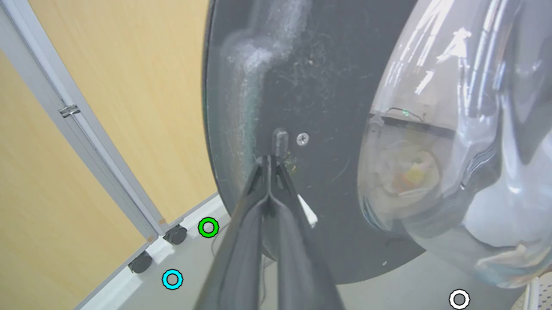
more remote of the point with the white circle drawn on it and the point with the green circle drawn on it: The point with the green circle drawn on it.
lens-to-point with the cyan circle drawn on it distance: 24.9 in.
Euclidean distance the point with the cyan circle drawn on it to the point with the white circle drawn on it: 29.6 in.
